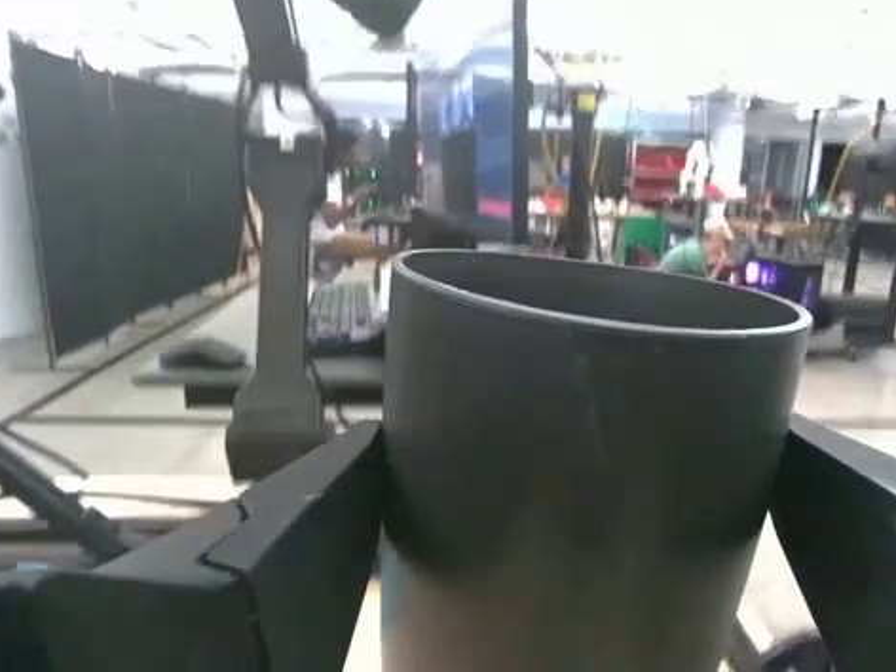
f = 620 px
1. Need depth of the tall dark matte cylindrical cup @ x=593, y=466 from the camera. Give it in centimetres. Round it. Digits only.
8
